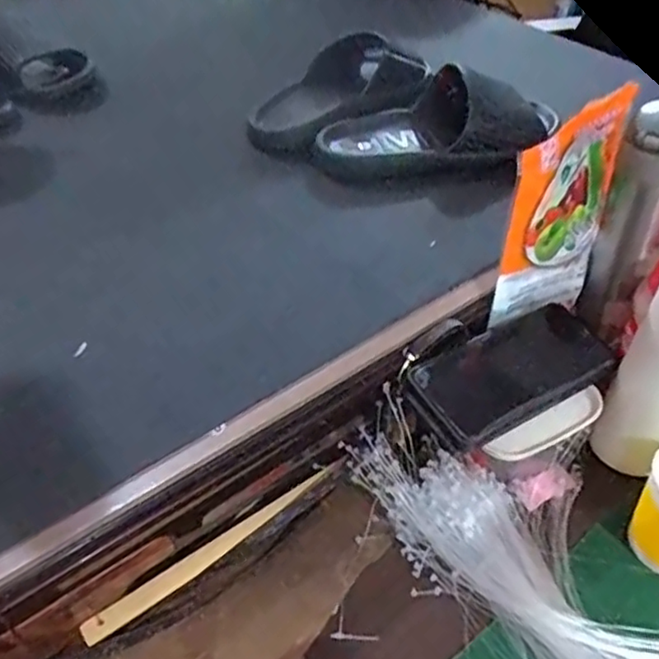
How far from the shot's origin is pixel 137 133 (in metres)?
0.716

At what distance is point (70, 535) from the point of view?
368mm

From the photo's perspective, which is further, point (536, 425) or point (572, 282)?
point (572, 282)

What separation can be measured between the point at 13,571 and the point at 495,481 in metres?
0.330

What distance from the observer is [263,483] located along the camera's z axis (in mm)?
465

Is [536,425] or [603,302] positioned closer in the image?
[536,425]

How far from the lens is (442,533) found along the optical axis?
0.460 metres

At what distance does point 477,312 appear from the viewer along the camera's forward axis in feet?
1.726

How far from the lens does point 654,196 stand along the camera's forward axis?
0.516 metres

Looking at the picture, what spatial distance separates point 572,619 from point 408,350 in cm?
21.4

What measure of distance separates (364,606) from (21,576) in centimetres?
22.0

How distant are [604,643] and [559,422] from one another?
148mm

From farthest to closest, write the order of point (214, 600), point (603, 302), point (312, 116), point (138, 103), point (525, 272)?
point (138, 103)
point (312, 116)
point (603, 302)
point (525, 272)
point (214, 600)

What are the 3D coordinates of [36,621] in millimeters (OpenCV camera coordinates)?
(-178, 178, 384)

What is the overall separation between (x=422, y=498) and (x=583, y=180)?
11.06 inches

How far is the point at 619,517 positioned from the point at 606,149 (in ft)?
0.989

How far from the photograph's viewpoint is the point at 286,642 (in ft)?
1.370

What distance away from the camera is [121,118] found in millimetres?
730

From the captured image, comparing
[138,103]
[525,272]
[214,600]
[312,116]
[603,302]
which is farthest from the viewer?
[138,103]

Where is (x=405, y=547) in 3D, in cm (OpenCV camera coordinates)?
(5.5, 15.8, 45.8)

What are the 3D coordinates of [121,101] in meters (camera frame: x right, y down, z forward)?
(-0.252, -0.276, 0.763)

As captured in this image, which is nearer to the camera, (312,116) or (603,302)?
(603,302)

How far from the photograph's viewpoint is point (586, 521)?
483 millimetres
